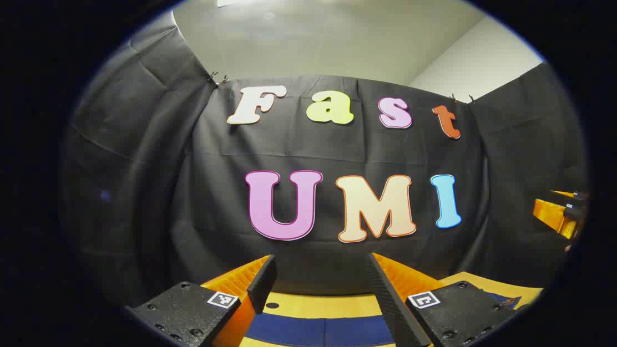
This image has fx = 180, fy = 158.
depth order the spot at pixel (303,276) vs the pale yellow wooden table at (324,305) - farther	spot at pixel (303,276)
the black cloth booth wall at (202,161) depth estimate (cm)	76
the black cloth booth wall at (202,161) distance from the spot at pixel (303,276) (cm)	76
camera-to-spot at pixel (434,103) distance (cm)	84
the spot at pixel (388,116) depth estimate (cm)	83
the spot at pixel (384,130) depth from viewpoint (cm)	79
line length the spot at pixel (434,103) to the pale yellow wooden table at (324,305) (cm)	139
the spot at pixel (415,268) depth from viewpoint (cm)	61
